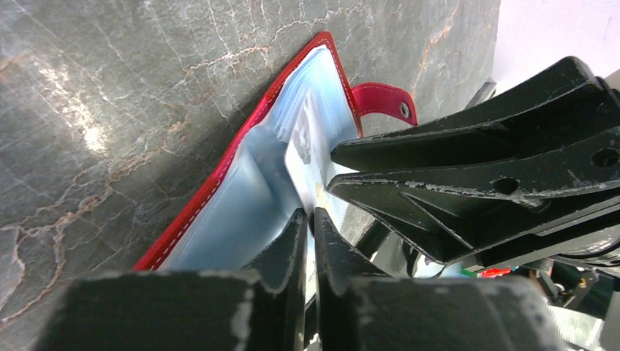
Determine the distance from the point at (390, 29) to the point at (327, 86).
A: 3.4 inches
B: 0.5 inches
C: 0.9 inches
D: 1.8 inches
A
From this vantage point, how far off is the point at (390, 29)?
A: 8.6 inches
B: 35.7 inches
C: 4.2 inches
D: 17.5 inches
A
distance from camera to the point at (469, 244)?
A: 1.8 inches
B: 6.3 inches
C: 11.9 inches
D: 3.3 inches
B
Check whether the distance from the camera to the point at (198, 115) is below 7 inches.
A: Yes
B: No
A
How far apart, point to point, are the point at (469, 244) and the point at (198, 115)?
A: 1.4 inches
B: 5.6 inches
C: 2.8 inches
B
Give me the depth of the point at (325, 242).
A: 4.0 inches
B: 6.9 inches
A
